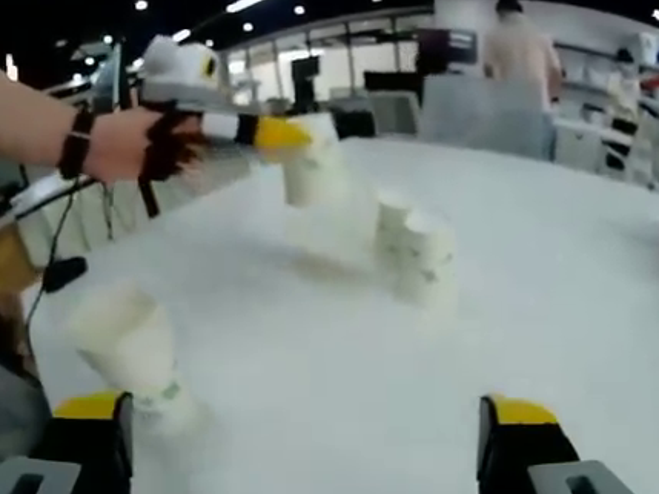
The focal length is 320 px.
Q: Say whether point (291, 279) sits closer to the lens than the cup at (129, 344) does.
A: no
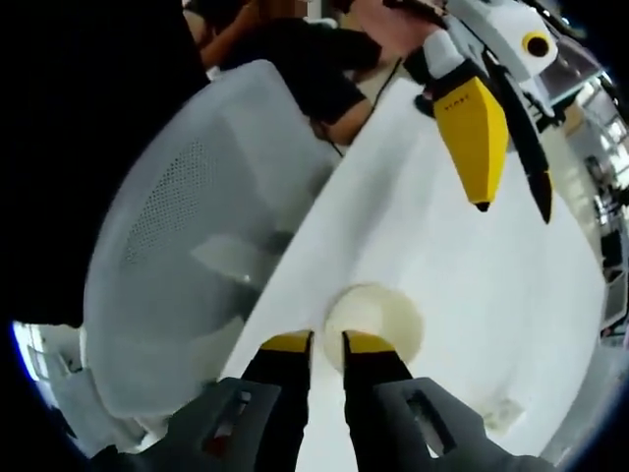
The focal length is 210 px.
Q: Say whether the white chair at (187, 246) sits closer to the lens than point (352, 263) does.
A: yes
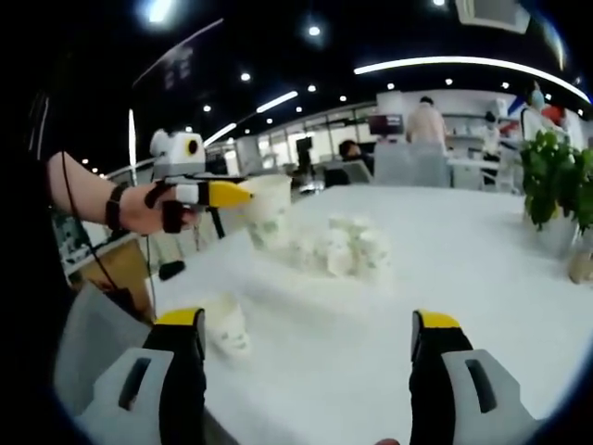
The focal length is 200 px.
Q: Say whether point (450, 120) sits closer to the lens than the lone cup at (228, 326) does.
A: no
